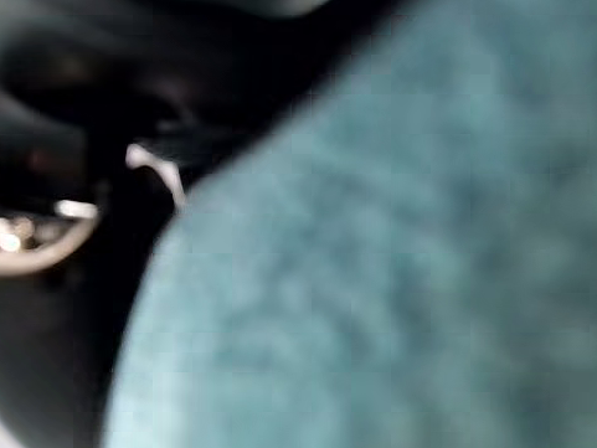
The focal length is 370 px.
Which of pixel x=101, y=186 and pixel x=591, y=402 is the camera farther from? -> Pixel x=101, y=186 is deeper.
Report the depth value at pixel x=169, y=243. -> Estimated at 8.4 cm.
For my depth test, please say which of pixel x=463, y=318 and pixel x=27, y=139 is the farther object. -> My answer is pixel x=27, y=139.
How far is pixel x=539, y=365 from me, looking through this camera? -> Around 3.3 cm.
